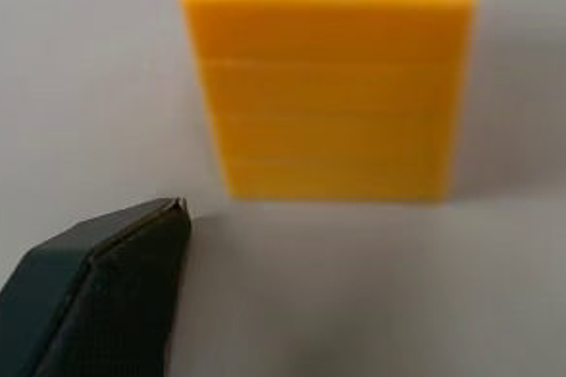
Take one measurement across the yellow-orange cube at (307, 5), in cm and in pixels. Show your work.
Physical span ≈ 3.0 cm
Edges: (181, 2), (473, 10)
Apparent span = √((473 - 181)² + (10 - 2)²) = 292 px
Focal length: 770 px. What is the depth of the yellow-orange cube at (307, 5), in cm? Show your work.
Distance = focal length × physical span / apparent span = 770 × 3.0 / 292 = 7.9 cm
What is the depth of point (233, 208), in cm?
10.7
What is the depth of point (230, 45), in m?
0.083
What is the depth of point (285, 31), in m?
0.082
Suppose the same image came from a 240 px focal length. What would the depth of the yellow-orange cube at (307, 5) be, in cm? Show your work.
Distance = focal length × physical span / apparent span = 240 × 3.0 / 292 = 2.5 cm
